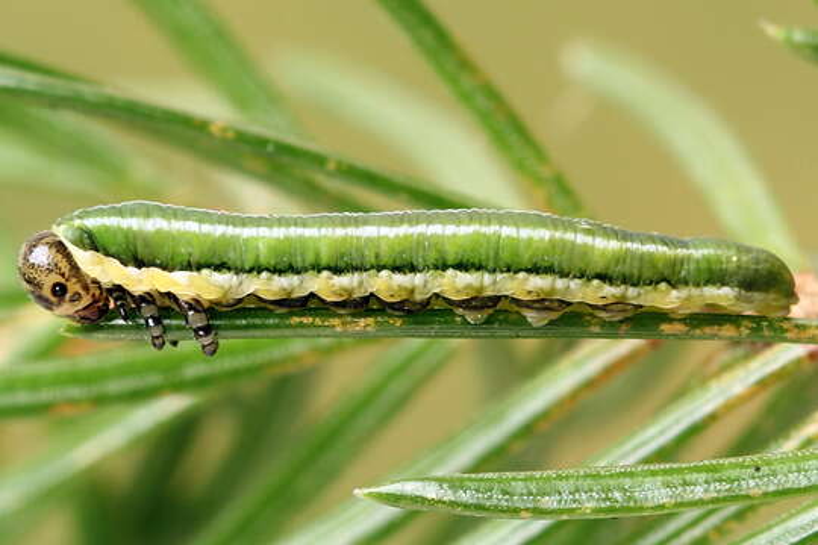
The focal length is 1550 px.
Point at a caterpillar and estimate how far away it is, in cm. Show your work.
Pixel: (382, 268)
Edge pixels: (18, 262), (788, 274)
Span in the image = √((788 − 18)² + (274 − 262)²) = 770 px
Real span ≈ 2.0 cm
Distance = focal length × real span ÷ span in the image = 1550 × 2.0 ÷ 770 = 4.0 cm
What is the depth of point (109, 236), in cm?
4.0
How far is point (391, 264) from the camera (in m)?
0.04
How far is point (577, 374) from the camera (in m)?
0.04
